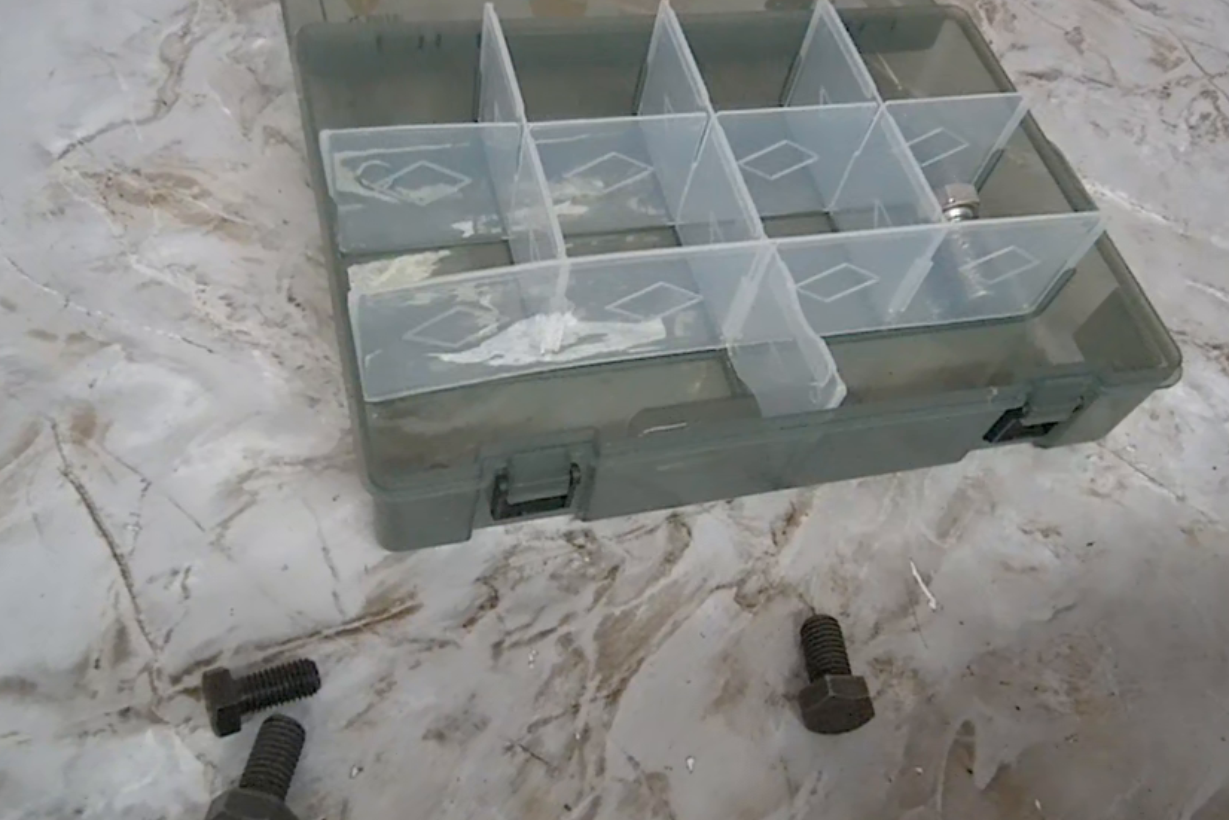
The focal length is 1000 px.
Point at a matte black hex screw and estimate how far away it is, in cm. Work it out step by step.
Pixel: (836, 701)
Edge pixels: (806, 618), (844, 731)
Apparent span = √((844 - 806)² + (731 - 618)²) = 119 px
Real span ≈ 3.6 cm
Depth = focal length × real span / apparent span = 1000 × 3.6 / 119 = 30.3 cm
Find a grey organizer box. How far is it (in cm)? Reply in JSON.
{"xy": [639, 180], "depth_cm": 39.6}
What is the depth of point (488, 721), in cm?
31.2
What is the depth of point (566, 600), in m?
0.336
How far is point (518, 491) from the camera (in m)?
0.312
